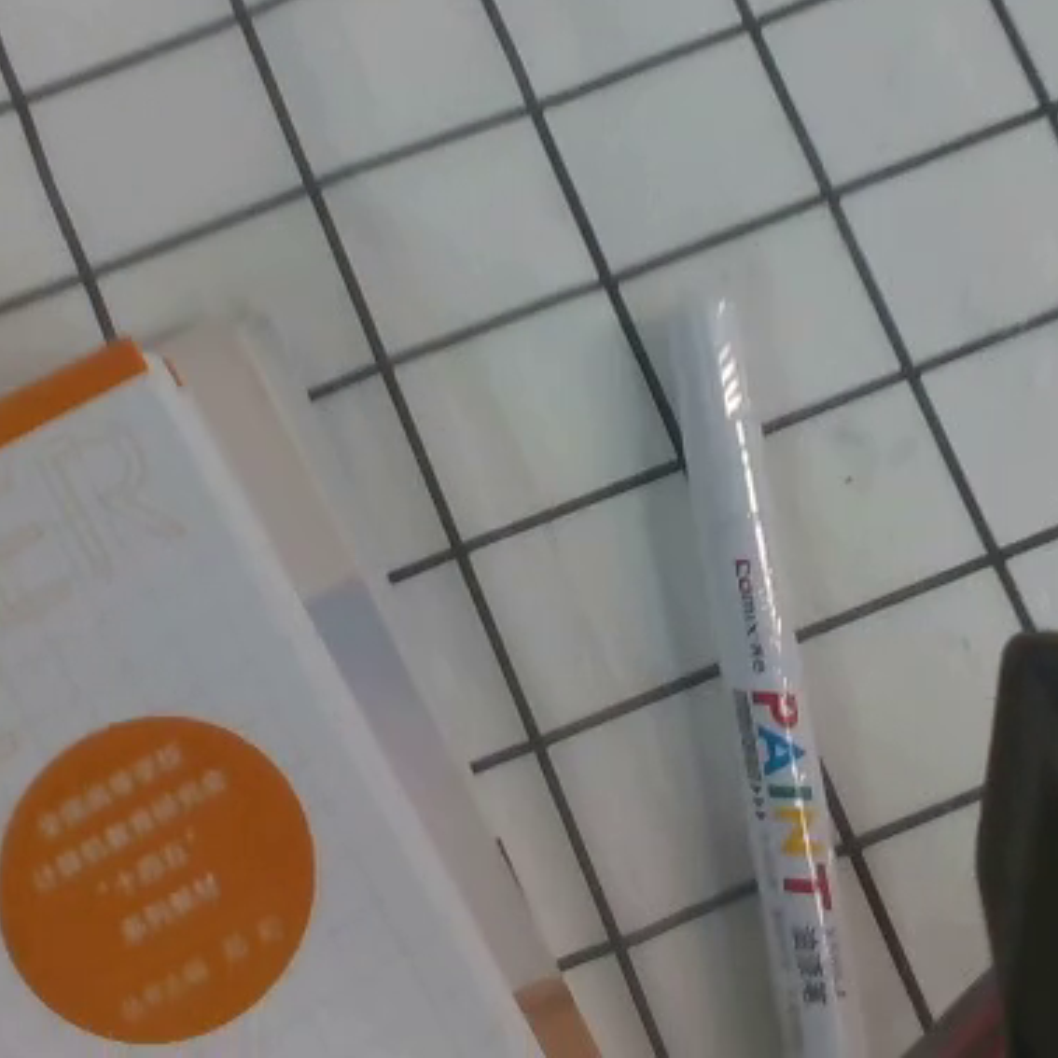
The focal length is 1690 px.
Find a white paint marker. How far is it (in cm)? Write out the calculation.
Pixel: (759, 701)
Opposite edges: (727, 687), (801, 674)
Span in the image = √((801 - 727)² + (687 - 674)²) = 75 px
Real span ≈ 1.4 cm
Depth = focal length × real span / span in the image = 1690 × 1.4 / 75 = 31.5 cm
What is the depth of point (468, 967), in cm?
27.1
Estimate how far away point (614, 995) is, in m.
0.310
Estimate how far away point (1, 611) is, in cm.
28.0
